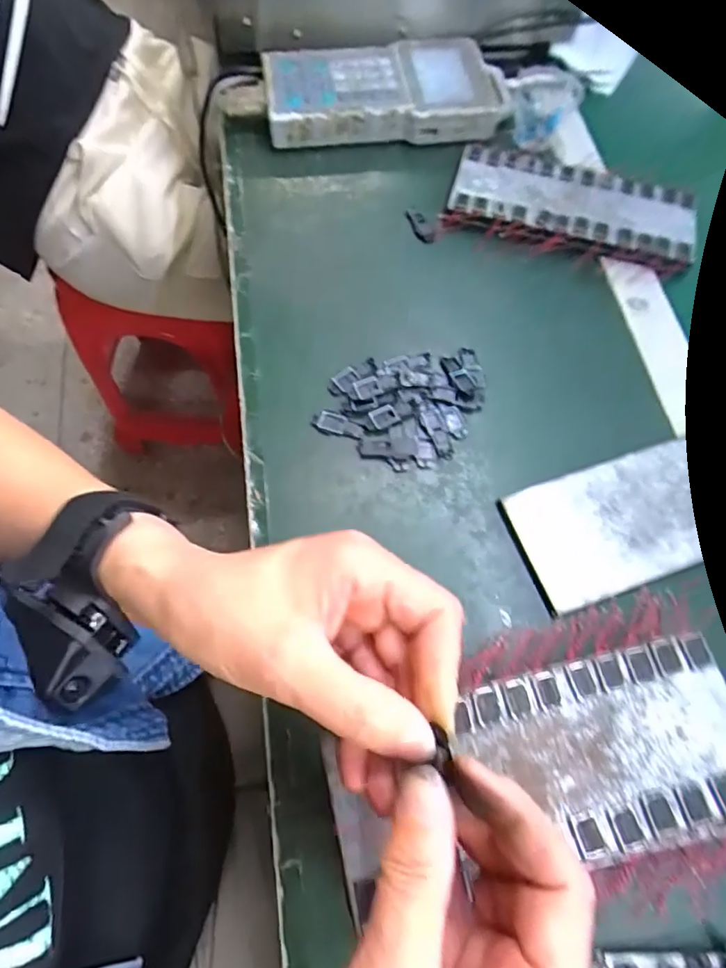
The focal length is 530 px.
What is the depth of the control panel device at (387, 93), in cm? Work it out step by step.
Edge pixels: (266, 106), (506, 85)
Real size ~ 22.2 cm
Apparent size = sqrt((506 - 266)**2 + (106 - 85)**2) = 241 px
Depth = focal length * real size / apparent size = 530 * 22.2 / 241 = 48.8 cm
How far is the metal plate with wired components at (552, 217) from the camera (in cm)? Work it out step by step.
Edge pixels: (453, 178), (696, 240)
Real size ~ 21.0 cm
Apparent size = sqrt((696 - 453)**2 + (240 - 178)**2) = 251 px
Depth = focal length * real size / apparent size = 530 * 21.0 / 251 = 44.3 cm
